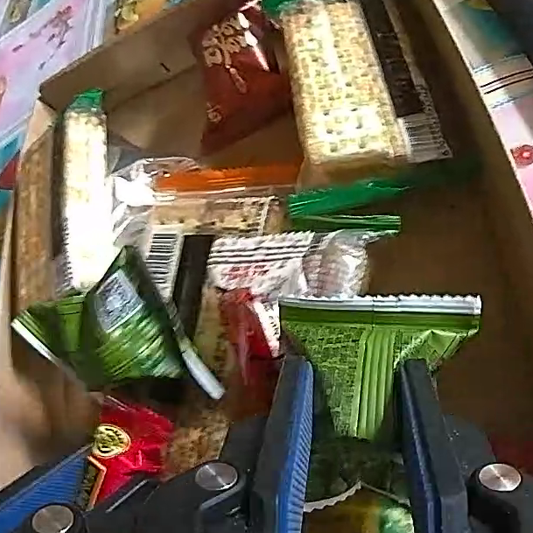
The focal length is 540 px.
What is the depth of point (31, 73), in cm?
34.6
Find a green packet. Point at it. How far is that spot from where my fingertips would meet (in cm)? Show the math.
Where the fingertips would meet: at (351, 381), depth ~ 12.9 cm
Green packet: at (354, 341), depth ~ 12.0 cm
Forward = object depth - fingertip depth = 12.0 - 12.9 = -0.9 cm
Right of the fingertips ~ 0.0 cm
Down from the fingertips ~ -1.2 cm
Total distance = sqrt(forward**2 + right**2 + down**2) = sqrt((-0.9)**2 + 0.0**2 + (-1.2)**2) = 1.5 cm
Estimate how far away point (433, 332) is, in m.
0.120
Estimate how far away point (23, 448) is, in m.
0.181
